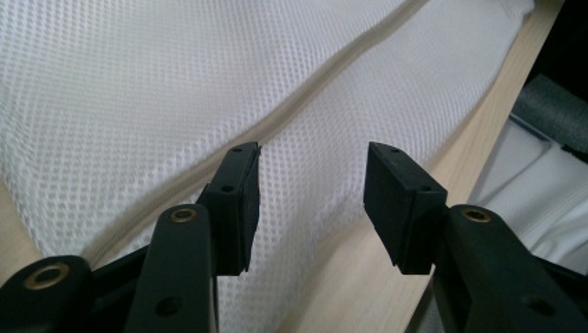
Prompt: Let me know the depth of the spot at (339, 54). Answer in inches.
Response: Looks like 7.5 in.

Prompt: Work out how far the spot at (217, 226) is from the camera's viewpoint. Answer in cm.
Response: I'd estimate 7.7 cm.

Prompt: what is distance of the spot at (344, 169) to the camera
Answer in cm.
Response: It's 16.2 cm away.

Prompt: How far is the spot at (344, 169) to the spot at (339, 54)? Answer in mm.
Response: They're about 79 mm apart.

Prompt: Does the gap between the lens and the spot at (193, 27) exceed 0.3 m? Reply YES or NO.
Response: NO.

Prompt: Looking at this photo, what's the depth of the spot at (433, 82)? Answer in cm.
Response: The depth is 20.7 cm.

